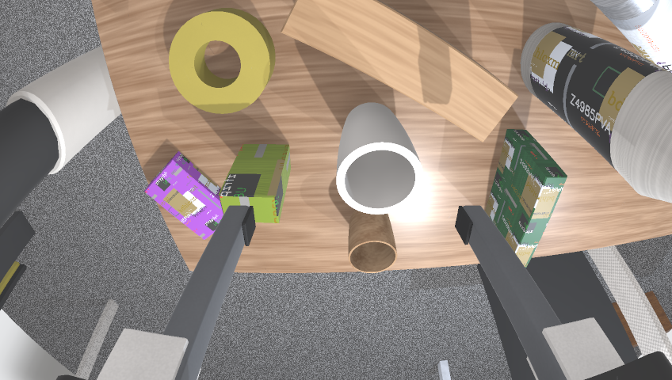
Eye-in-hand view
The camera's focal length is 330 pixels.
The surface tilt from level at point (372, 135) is 89°.
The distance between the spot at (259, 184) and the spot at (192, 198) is 91 mm.
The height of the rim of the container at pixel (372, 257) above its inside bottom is 38 mm.
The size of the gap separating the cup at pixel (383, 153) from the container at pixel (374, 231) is 48 mm.
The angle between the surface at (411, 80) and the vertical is 90°.
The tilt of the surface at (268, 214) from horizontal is 0°.
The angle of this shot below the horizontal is 53°.
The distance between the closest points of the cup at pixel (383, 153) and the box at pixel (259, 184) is 38 mm.
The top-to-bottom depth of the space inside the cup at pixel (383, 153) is 60 mm.
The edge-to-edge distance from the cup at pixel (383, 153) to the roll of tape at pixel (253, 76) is 57 mm.
